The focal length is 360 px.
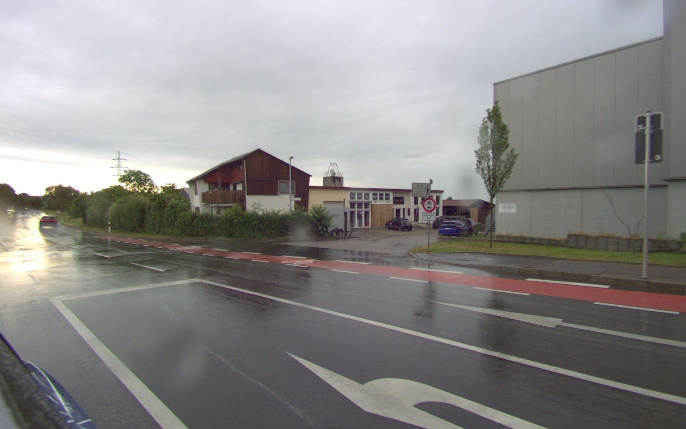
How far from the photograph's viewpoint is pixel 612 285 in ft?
23.0

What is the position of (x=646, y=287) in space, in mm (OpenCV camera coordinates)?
(5783, 1355, 6679)

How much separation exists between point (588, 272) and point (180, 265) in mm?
26235

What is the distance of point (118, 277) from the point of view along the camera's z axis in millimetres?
9051

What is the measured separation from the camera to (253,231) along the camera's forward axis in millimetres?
26761

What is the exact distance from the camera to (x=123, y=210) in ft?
112

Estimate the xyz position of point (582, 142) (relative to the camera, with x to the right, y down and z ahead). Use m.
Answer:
(14.38, -4.01, 20.89)

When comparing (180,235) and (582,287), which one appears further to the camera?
(180,235)

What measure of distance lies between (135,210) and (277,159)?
14.2 m

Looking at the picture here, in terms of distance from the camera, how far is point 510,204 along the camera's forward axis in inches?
964

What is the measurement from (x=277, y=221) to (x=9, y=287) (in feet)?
63.4

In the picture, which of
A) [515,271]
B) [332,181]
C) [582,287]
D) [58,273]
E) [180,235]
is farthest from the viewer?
[332,181]

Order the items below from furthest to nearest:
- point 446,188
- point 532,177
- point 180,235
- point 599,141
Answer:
point 180,235 → point 532,177 → point 599,141 → point 446,188

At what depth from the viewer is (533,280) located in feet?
25.4

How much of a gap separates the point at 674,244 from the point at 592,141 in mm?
8454

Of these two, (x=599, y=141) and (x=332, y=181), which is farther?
(x=332, y=181)

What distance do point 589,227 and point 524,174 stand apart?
4.89 meters

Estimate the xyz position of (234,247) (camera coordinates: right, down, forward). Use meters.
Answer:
(-7.63, 2.47, 26.45)

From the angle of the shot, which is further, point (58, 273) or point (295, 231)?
point (295, 231)

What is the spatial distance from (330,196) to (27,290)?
35.2 meters

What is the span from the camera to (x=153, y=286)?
2919cm

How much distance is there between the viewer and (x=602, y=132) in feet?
66.1

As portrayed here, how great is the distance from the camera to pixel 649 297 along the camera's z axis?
6848 mm
